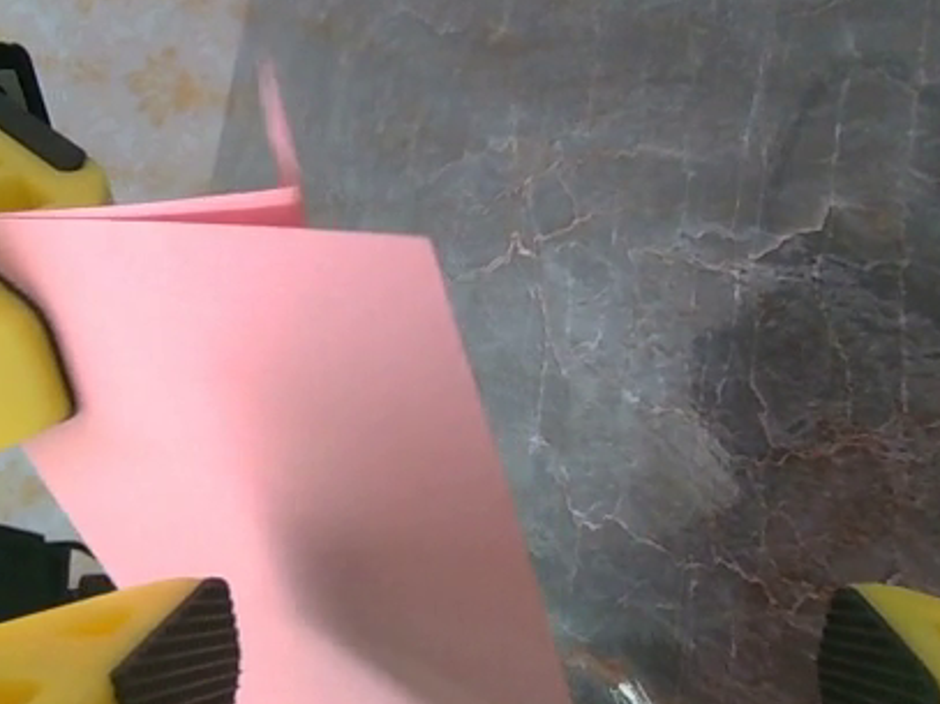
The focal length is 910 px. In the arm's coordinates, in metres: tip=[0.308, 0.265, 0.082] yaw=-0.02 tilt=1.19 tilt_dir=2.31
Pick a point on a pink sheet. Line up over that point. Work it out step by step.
Pink sheet: pixel (278, 435)
Spot straight below the gripper: (935, 602)
Offset right in the picture: about -0.007 m
Offset up in the picture: about 0.019 m
Picture right, in the arm's axes = (cos(yaw), sin(yaw)) = (cos(-0.02), sin(-0.02)) = (1.000, -0.020)
Picture up, in the arm's axes = (-sin(yaw), cos(yaw)) = (0.020, 1.000)
Move = offset right * picture right + offset up * picture up = -0.007 * (1.000, -0.020) + 0.019 * (0.020, 1.000) = (-0.007, 0.019) m
Goal = tip + move = (0.308, 0.265) + (-0.007, 0.019) = (0.301, 0.284) m
Distance to move = sqrt((-0.007)^2 + 0.019^2) = 0.02025 m
Lined up to begin with (within 0.02 m)? 0.02025 >= 0.02, so no
